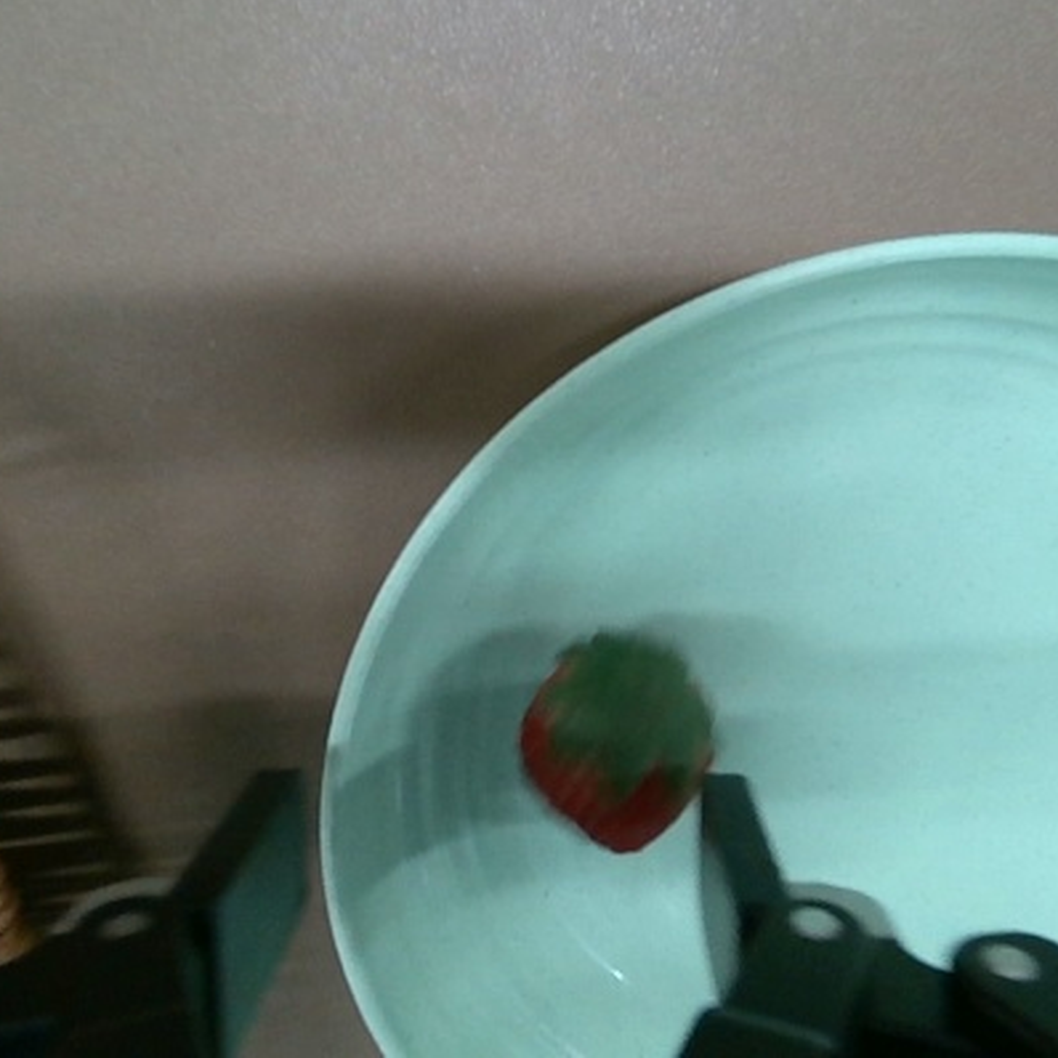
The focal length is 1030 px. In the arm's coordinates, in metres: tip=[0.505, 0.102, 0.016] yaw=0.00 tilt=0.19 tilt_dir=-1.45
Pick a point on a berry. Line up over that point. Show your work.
Berry: pixel (618, 740)
Where the gripper would land: (502, 754)
Error right in the image ~ 0.019 m
Error up in the image ~ 0.013 m
Image right, in the arm's axes = (cos(yaw), sin(yaw)) = (cos(0.00), sin(0.00)) = (1.000, 0.000)
Image up, in the arm's axes = (-sin(yaw), cos(yaw)) = (0.000, 1.000)
Move = error right * image right + error up * image up = 0.019 * (1.000, 0.000) + 0.013 * (0.000, 1.000) = (0.019, 0.013) m
Goal = tip + move = (0.505, 0.102) + (0.019, 0.013) = (0.524, 0.115) m
Distance to move = sqrt(0.019**2 + 0.013**2) = 0.023 m
Lined up already (within 0.02 m)? 0.023 >= 0.02, so no
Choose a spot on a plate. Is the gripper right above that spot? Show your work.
Plate: pixel (982, 554)
Where the gripper would land: (502, 754)
Error right in the image ~ 0.084 m
Error up in the image ~ 0.034 m
Image right, in the arm's axes = (cos(yaw), sin(yaw)) = (cos(0.00), sin(0.00)) = (1.000, 0.000)
Image up, in the arm's axes = (-sin(yaw), cos(yaw)) = (0.000, 1.000)
Move = error right * image right + error up * image up = 0.084 * (1.000, 0.000) + 0.034 * (0.000, 1.000) = (0.084, 0.034) m
Goal = tip + move = (0.505, 0.102) + (0.084, 0.034) = (0.589, 0.136) m
Distance to move = sqrt(0.084**2 + 0.034**2) = 0.091 m
Lined up (within 0.02 m)? 0.091 >= 0.02, so no
